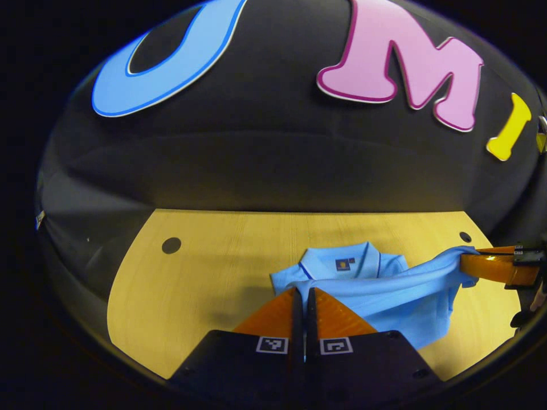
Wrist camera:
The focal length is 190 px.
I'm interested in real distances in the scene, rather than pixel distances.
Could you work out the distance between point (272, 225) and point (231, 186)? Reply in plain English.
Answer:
Best guess: 145 millimeters.
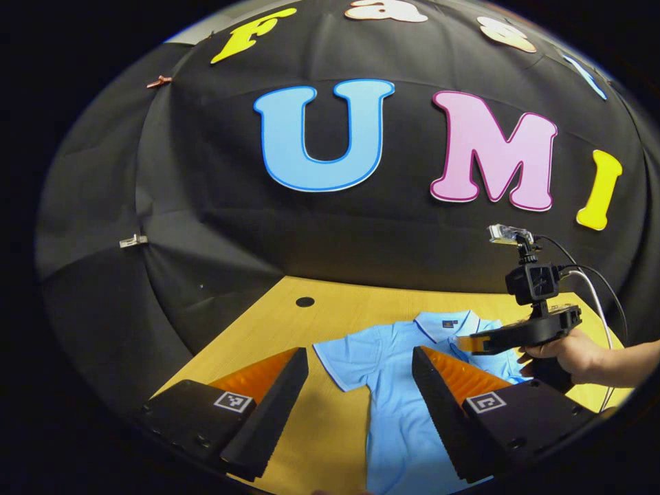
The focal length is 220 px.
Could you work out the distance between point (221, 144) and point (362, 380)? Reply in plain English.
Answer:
Best guess: 717 millimeters.
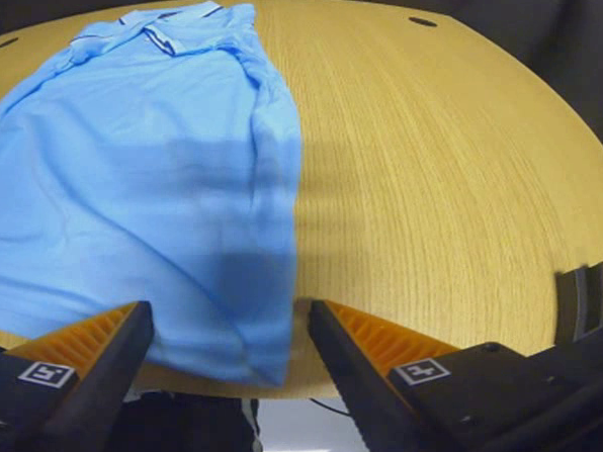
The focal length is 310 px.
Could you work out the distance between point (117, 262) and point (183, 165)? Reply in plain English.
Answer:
Best guess: 91 millimeters.
